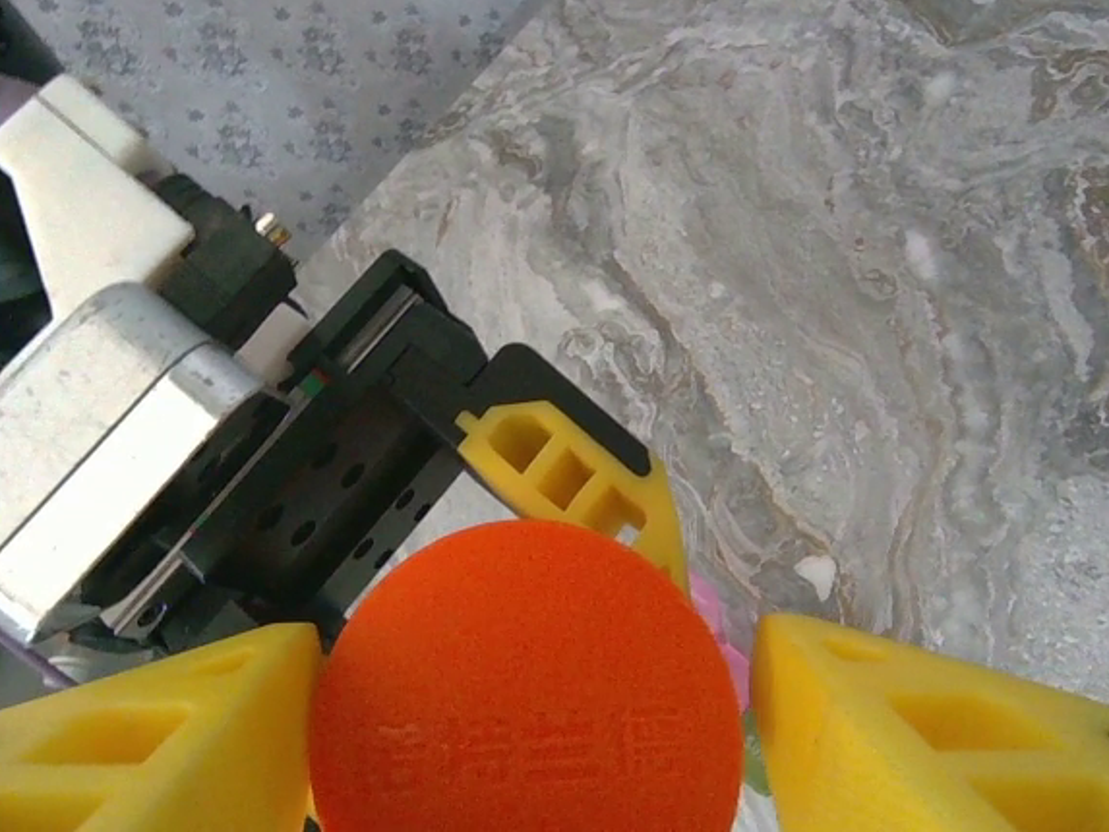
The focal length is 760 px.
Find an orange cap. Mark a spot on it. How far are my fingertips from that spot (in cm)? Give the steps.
Where the fingertips would meet: pixel (539, 654), depth ~ 9.3 cm
Orange cap: pixel (525, 682), depth ~ 8.5 cm
Ahead = object depth - fingertip depth = 8.5 - 9.3 = -0.8 cm
Right of the fingertips ~ -0.2 cm
Down from the fingertips ~ 0.0 cm
Straight-line distance = sqrt(ahead**2 + right**2 + down**2) = sqrt((-0.8)**2 + (-0.2)**2 + 0.0**2) = 0.8 cm
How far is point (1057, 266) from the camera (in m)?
0.366
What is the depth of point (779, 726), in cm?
8.6
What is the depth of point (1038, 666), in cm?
31.0
